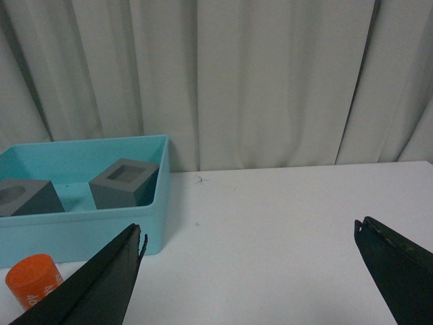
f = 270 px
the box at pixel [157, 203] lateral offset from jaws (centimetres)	left by 9.4
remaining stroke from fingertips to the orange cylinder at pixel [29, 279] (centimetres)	11.2
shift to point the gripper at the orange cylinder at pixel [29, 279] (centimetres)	left by 21.1; down by 18.2
